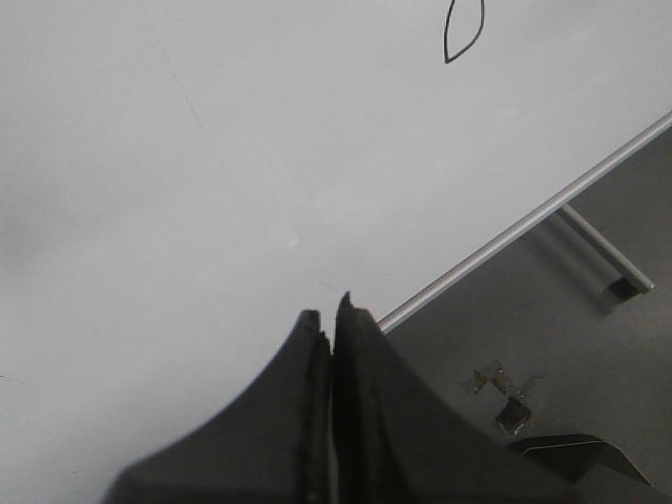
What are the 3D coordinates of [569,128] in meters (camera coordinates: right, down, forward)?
(0.221, -0.095, 0.493)

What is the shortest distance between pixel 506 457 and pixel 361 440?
0.91 inches

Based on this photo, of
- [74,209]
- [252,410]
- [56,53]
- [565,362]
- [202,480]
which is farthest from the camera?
[565,362]

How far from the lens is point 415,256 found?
18.18 inches

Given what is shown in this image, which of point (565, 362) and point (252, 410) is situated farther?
point (565, 362)

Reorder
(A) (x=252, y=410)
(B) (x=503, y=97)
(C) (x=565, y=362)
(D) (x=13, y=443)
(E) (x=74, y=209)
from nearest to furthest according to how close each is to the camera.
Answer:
(A) (x=252, y=410) → (E) (x=74, y=209) → (D) (x=13, y=443) → (B) (x=503, y=97) → (C) (x=565, y=362)

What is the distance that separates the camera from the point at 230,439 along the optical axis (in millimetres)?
67

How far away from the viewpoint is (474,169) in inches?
17.92

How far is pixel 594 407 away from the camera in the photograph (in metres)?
1.119

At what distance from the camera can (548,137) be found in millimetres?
484

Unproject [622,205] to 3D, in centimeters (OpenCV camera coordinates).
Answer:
(73.2, -6.0, 133.2)

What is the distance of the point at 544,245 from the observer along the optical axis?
1.295 metres

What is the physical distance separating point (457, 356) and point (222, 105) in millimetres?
992

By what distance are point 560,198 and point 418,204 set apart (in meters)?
0.177

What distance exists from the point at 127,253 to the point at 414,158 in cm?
22.8

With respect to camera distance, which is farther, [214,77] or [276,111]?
[276,111]

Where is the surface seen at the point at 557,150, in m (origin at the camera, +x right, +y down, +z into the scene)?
(0.211, -0.075, 0.497)

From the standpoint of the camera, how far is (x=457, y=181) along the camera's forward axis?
45.1 cm

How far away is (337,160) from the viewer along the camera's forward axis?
1.266 ft

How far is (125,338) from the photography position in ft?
1.167

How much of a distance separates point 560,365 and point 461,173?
2.906 feet

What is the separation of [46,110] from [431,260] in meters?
0.325
